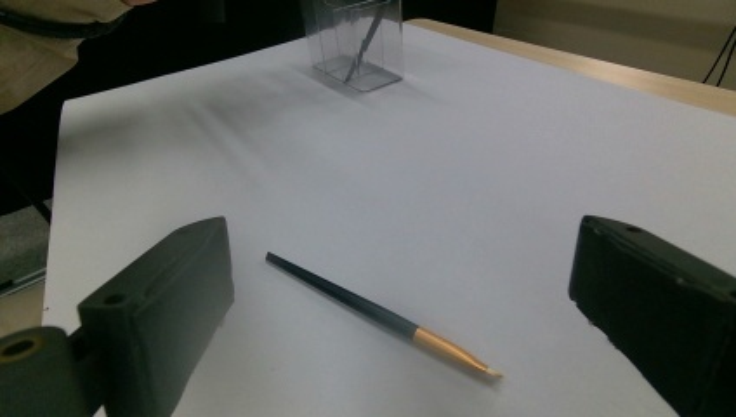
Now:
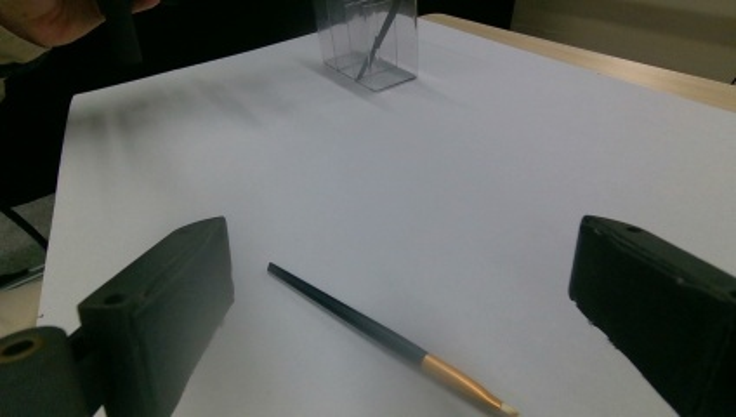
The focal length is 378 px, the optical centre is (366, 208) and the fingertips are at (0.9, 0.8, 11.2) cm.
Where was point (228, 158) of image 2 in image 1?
[222, 159]
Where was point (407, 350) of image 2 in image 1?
[400, 325]
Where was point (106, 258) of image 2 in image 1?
[107, 257]
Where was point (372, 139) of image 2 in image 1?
[361, 138]
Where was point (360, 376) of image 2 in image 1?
[357, 351]
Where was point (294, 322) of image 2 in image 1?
[293, 305]
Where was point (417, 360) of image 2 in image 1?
[409, 334]
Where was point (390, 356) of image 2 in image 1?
[385, 332]
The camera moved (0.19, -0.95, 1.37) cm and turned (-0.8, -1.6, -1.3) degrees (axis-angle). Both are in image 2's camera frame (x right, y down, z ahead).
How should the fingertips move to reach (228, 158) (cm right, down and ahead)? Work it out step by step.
In image 1: (222, 159)
Lens distortion: small
Without the rotation = (222, 159) rotated by (0.8, 1.6, 1.3) degrees = (235, 151)
Shift in x = 235 − 228 = 7 px, too small to triangulate
Estimated depth ≈ 32.8 cm
Right of the camera = (x − centre x) × depth / focal length = (228 − 366) × 32.8 / 378 = -12.0 cm
Down from the camera = (y − centre y) × depth / focal length = (158 − 208) × 32.8 / 378 = -4.3 cm
Offset = (right, down, depth) − fingertips = (-12.0, -4.3, 32.8) − (0.9, 0.8, 11.2) = (-12.9, -5.1, 21.6) cm
Between the fingers? no
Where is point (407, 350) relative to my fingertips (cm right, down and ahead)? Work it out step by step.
In image 1: (400, 325)
Lens distortion: small
Without the rotation = (400, 325) rotated by (0.8, 1.6, 1.3) degrees = (408, 320)
Shift in y = 320 − 350 = -30 px
Pixels from centre = 320 − 208 = 112 px
Depth = (focal length × move down − pixels from centre × move ahead) / shift = (378 × (-0.95) − 112 × 1.37) / (-30) = (-359.1 − 153.44) / (-30) = -512.54 / (-30) = 17.1 cm
Right of the camera = (x − centre x) × depth / focal length = (407 − 366) × 17.1 / 378 = 1.9 cm
Down from the camera = (y − centre y) × depth / focal length = (350 − 208) × 17.1 / 378 = 6.4 cm
Offset = (right, down, depth) − fingertips = (1.9, 6.4, 17.1) − (0.9, 0.8, 11.2) = (1.0, 5.6, 5.9) cm
Between the fingers? no
